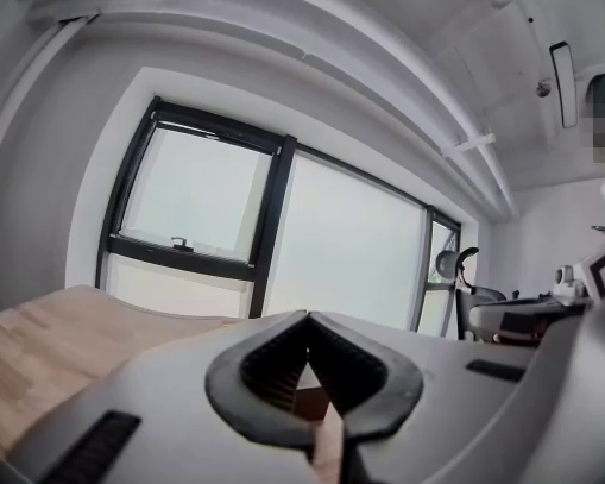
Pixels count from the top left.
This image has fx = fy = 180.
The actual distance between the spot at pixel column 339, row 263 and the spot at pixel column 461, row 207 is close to 5.4 feet.
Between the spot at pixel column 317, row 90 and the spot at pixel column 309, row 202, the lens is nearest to the spot at pixel column 317, row 90.
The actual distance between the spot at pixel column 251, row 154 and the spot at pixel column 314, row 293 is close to 3.5 feet.
